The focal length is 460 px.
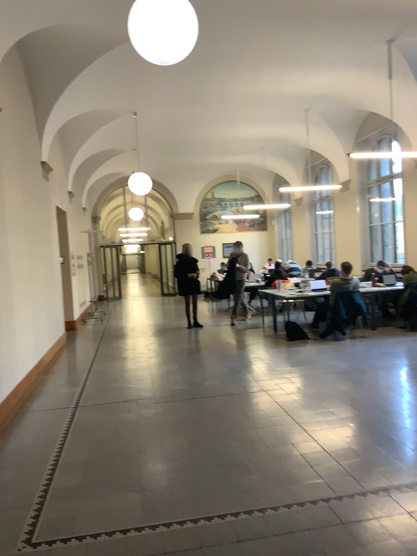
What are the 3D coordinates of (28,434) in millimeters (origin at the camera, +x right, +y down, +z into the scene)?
(-1584, 1435, 4082)

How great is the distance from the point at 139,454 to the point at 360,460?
1.64 m

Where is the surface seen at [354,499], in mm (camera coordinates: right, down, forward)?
(881, 1369, 2779)

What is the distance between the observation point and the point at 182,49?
10.9ft

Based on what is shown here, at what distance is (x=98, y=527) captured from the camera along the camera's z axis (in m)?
2.64

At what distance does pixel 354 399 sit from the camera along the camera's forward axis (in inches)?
177

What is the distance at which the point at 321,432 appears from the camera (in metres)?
3.80

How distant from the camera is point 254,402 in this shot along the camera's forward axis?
15.2 feet

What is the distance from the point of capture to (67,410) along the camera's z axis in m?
4.65

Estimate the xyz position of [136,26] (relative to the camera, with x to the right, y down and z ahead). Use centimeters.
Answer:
(-48, -165, 311)

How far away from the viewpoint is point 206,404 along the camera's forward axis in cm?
465

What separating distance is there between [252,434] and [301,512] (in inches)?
46.5

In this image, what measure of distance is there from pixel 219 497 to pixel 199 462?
0.50m

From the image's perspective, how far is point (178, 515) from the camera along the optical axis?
2721mm

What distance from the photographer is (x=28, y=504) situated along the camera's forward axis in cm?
293
